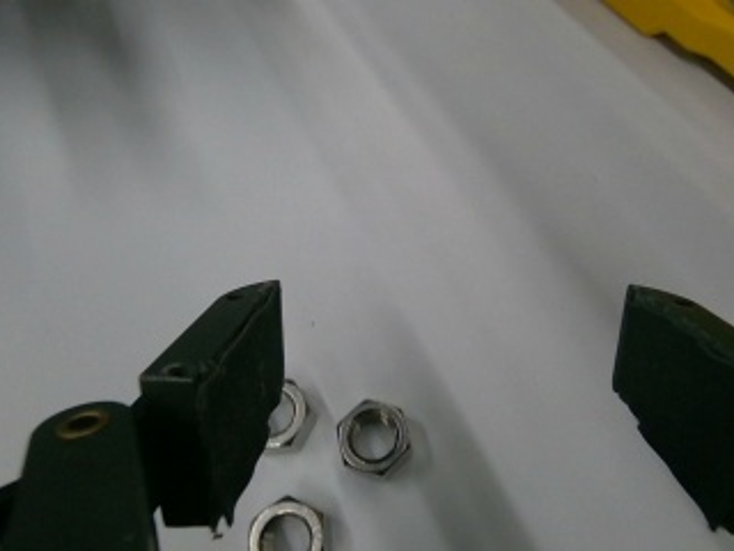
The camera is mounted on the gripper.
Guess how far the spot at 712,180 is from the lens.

~0.192 metres

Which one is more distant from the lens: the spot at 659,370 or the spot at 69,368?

The spot at 69,368

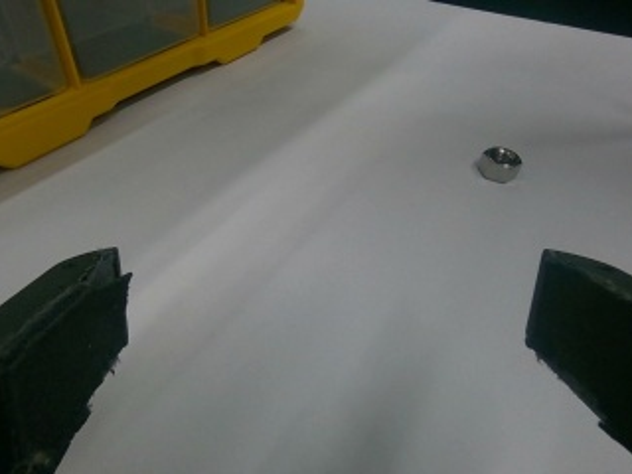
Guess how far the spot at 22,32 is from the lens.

~0.226 metres

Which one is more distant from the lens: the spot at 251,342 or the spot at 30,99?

The spot at 30,99

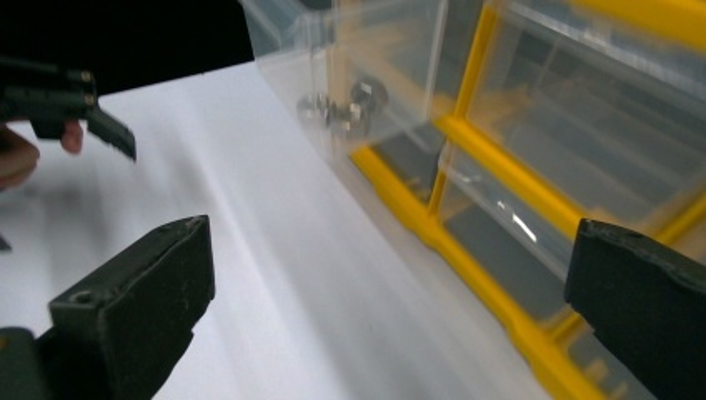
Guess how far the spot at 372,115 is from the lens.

~0.196 metres

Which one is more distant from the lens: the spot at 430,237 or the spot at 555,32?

The spot at 430,237

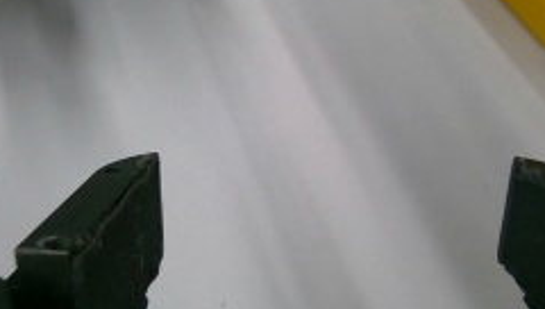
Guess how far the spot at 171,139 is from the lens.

~0.244 metres

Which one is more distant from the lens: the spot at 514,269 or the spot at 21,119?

The spot at 21,119

